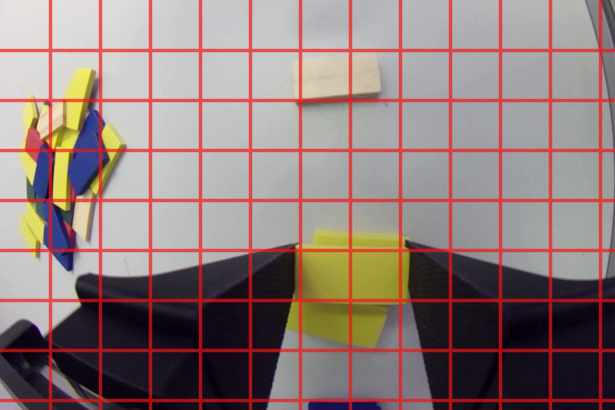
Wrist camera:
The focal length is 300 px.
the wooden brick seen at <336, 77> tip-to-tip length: 4.0 centimetres.
